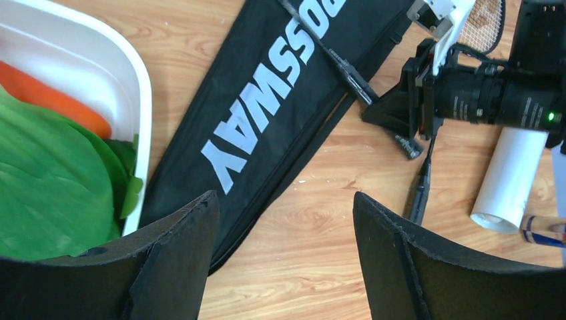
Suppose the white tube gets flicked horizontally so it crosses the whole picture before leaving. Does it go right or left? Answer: left
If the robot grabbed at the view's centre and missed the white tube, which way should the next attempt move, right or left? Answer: right
